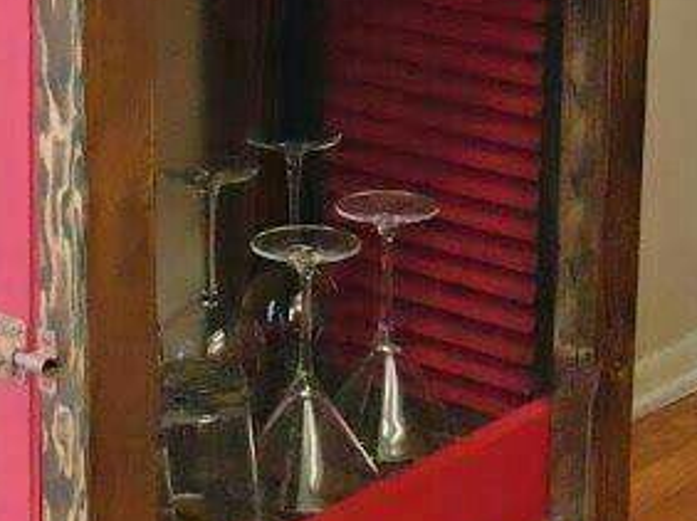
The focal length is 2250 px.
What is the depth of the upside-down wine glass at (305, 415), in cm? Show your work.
Endpoints: (298, 223), (320, 513)
True span ≈ 23.1 cm
Apparent span = √((320 − 298)² + (513 − 223)²) = 291 px
Distance = focal length × true span ÷ apparent span = 2250 × 23.1 ÷ 291 = 178.6 cm
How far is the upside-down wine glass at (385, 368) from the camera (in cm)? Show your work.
Endpoints: (382, 188), (394, 470)
True span ≈ 23.6 cm
Apparent span = √((394 − 382)² + (470 − 188)²) = 282 px
Distance = focal length × true span ÷ apparent span = 2250 × 23.6 ÷ 282 = 188.3 cm
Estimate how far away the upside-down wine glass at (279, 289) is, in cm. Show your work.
Endpoints: (322, 131), (263, 379)
True span ≈ 22.1 cm
Apparent span = √((322 − 263)² + (379 − 131)²) = 255 px
Distance = focal length × true span ÷ apparent span = 2250 × 22.1 ÷ 255 = 195.0 cm
